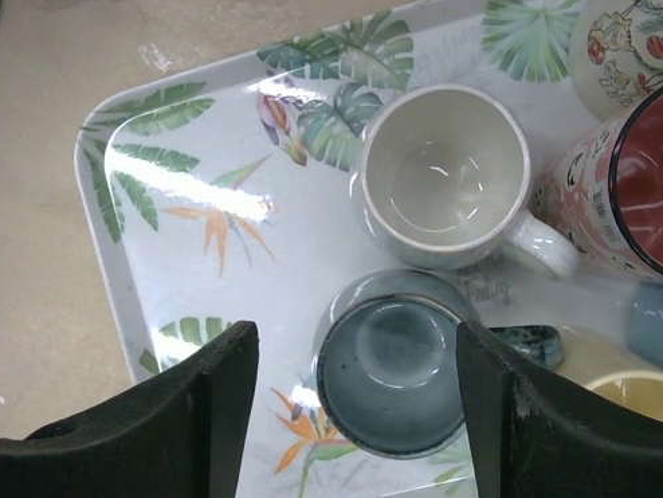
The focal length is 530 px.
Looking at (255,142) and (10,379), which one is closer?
(255,142)

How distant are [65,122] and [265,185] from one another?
14.6cm

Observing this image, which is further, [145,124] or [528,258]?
[145,124]

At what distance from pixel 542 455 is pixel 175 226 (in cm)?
31.1

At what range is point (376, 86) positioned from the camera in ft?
1.093

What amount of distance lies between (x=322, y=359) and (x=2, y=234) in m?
0.262

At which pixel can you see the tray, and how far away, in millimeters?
(164,214), 354 millimeters

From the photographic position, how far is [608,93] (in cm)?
28.5

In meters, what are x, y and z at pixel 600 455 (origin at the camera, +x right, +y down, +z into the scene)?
(0.031, 0.024, 0.058)

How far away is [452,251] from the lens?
0.790 feet

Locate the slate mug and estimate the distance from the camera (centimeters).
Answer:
(392, 375), 32.5 centimeters

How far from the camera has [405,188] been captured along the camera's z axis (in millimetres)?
317

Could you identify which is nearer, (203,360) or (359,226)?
(203,360)

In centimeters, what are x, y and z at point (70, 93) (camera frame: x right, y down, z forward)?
(-17.5, -10.4, 36.6)

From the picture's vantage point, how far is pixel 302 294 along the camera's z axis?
34.0 centimetres

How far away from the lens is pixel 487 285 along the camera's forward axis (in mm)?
324

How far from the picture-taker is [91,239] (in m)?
0.366

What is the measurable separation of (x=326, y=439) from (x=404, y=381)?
0.218 feet

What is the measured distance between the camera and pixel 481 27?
1.068 ft
